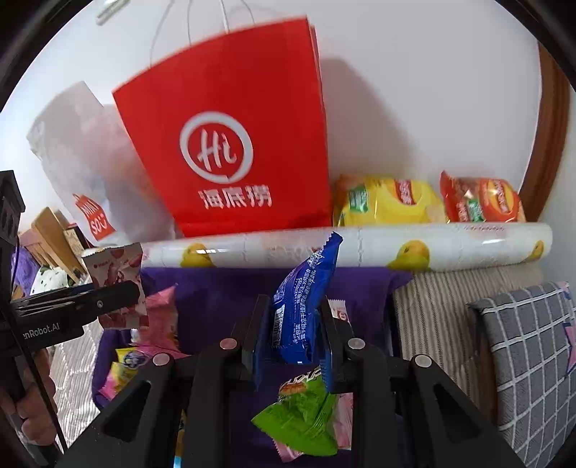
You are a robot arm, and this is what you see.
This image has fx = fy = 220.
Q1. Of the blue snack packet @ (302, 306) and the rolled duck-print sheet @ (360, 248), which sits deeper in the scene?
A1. the rolled duck-print sheet

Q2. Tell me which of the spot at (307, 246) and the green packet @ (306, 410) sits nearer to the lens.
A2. the green packet @ (306, 410)

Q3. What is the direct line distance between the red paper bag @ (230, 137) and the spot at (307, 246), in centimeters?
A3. 13.6 centimeters

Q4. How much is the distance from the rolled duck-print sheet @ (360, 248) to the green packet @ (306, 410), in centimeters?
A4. 16.0 centimeters

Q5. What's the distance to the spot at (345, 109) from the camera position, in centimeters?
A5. 27.5 centimeters

